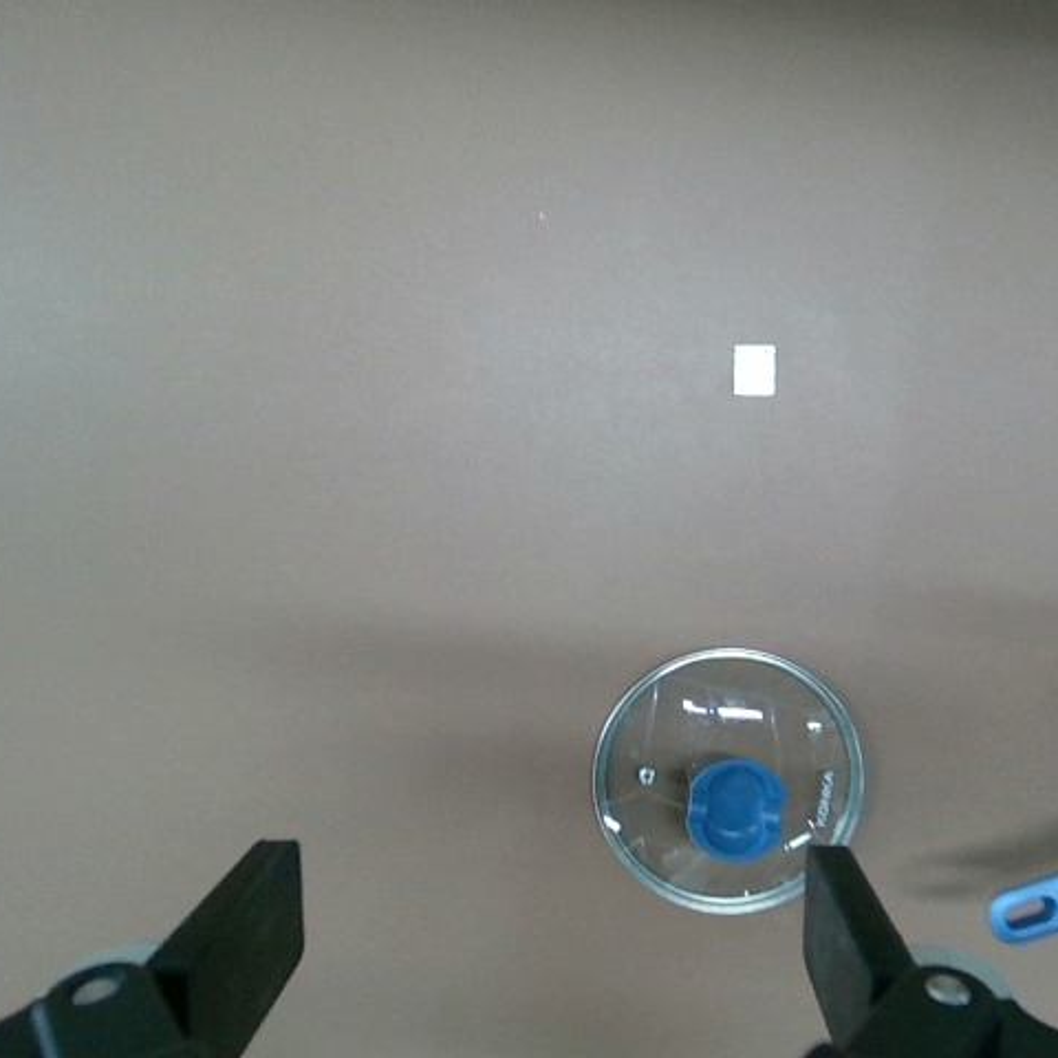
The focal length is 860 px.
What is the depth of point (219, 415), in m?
0.527
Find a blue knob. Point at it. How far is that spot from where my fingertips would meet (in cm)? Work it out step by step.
Where the fingertips would meet: pixel (557, 861), depth ≈ 16.4 cm
Blue knob: pixel (739, 794), depth ≈ 49.5 cm
Forward = object depth − fingertip depth = 49.5 − 16.4 = 33.1 cm
Right of the fingertips ≈ 8.5 cm
Down from the fingertips ≈ 8.6 cm
Total distance = √(forward² + right² + down²) = √(33.1² + 8.5² + 8.6²) = 35.2 cm
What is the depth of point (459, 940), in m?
0.551
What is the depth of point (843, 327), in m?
0.520
